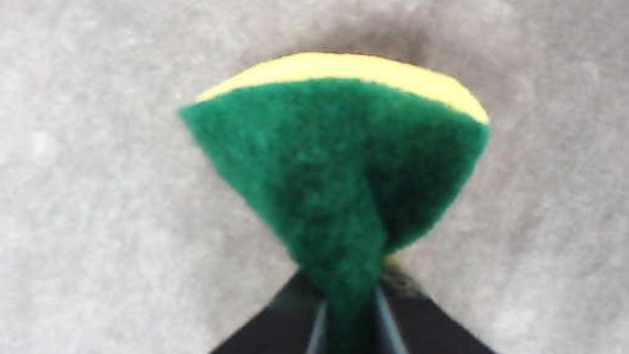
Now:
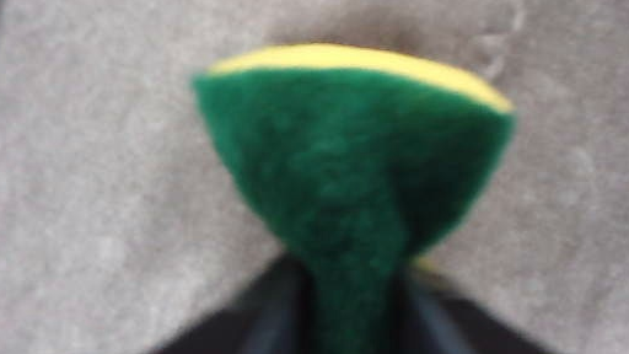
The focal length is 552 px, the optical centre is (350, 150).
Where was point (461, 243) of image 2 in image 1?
hidden
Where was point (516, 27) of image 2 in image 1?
out of view
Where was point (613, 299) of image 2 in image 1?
[544, 230]
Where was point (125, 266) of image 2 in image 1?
[58, 166]
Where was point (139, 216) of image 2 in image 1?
[71, 118]
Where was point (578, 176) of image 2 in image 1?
[516, 102]
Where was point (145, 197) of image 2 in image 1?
[77, 98]
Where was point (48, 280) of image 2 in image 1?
out of view
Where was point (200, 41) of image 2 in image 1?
out of view
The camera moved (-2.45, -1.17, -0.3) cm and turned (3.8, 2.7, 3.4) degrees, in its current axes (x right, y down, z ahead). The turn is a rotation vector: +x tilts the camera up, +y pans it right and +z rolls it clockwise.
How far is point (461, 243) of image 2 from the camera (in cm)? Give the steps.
In image 1: hidden, so can't triangulate
Depth ≈ 14.4 cm
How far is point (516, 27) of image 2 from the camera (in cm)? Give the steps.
In image 1: out of view, so can't triangulate
Depth ≈ 14.2 cm
